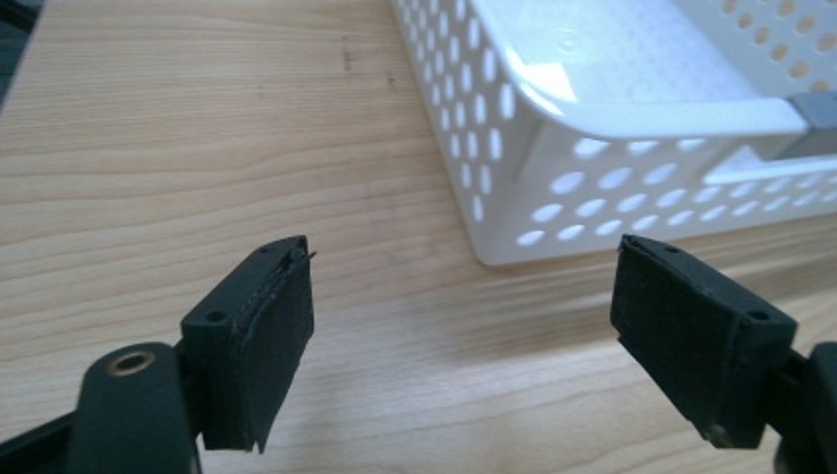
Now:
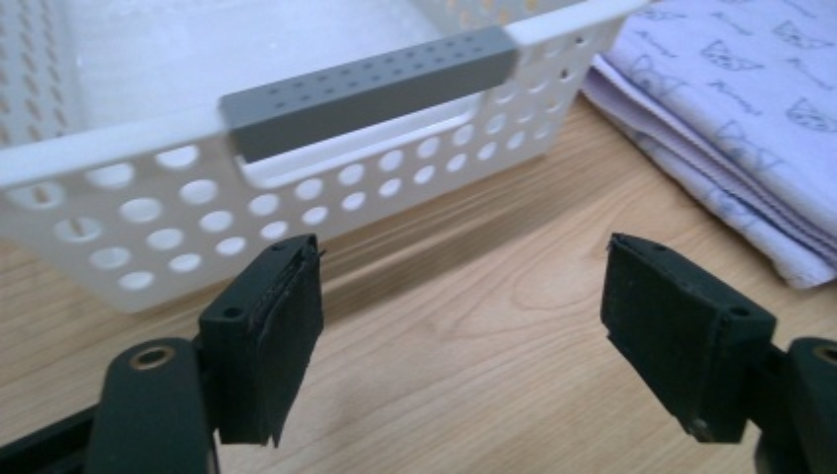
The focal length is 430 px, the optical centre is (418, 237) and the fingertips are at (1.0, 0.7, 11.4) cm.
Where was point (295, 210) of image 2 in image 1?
[678, 209]
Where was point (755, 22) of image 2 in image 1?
out of view
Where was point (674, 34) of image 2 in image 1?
out of view
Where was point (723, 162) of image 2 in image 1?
out of view
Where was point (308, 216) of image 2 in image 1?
[677, 217]
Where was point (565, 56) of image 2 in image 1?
out of view
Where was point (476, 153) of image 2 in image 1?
[828, 193]
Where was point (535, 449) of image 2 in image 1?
out of view
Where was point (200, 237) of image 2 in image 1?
[604, 213]
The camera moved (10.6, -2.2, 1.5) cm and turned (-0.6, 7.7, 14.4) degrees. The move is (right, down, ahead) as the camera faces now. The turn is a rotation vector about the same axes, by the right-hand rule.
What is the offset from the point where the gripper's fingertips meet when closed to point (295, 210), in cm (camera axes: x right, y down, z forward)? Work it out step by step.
Match in image 1: (678, 209)
Lens distortion: small
Without the rotation = (678, 209) rotated by (0.6, -7.7, -14.4) degrees = (591, 154)
Disparity in x = 591 - 295 = 296 px
Pixels from centre = 591 - 418 = 173 px
Depth = (focal length * move right - pixels from centre * move ahead) / disparity = (430 * 10.6 - 173 * 1.5) / 296 = (4558 - 259.5) / 296 = 4298.5 / 296 = 14.5 cm
Right of the camera = (x - centre x) * depth / focal length = (295 - 418) * 14.5 / 430 = -4.1 cm
Down from the camera = (y - centre y) * depth / focal length = (210 - 237) * 14.5 / 430 = -0.9 cm
From the fingertips = (right, down, depth) - fingertips = (-4.1, -0.9, 14.5) - (1.0, 0.7, 11.4) = (-5.1, -1.6, 3.1) cm
Would the fingertips close on that exact spot? no
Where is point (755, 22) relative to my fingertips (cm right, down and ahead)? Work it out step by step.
Match in image 1: out of view, so can't triangulate
Depth by eye: about 24.7 cm
Right of the camera: about 19.5 cm
Down from the camera: about -12.5 cm
From the fingertips = (right, down, depth) - fingertips = (19.5, -12.5, 24.7) - (1.0, 0.7, 11.4) = (18.5, -13.2, 13.3) cm
Would the fingertips close on that exact spot? no
